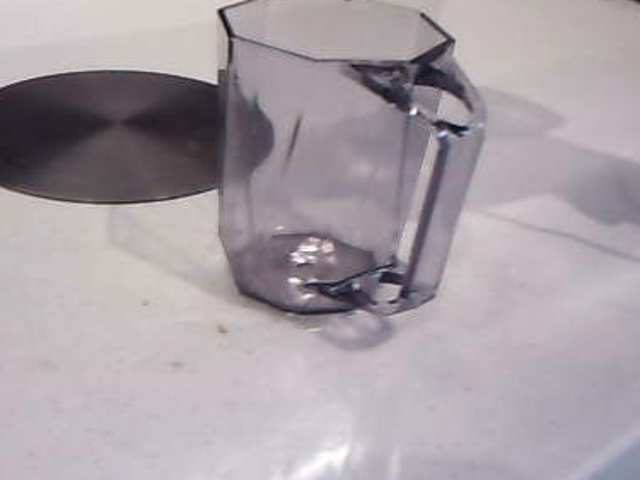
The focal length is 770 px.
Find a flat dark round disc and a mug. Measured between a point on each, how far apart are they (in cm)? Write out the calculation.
Flat dark round disc: at (91, 132), depth ≈ 41.0 cm
Mug: at (345, 149), depth ≈ 25.1 cm
Difference in the image plane ≈ 12.4 cm
Depth difference = 41.0 − 25.1 = 15.9 cm
Total distance = √(difference in the image plane² + depth difference²) = √(12.4² + 15.9²) = 20.2 cm
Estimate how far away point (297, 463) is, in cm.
22.9
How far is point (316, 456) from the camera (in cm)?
23.2
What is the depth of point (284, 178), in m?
0.263
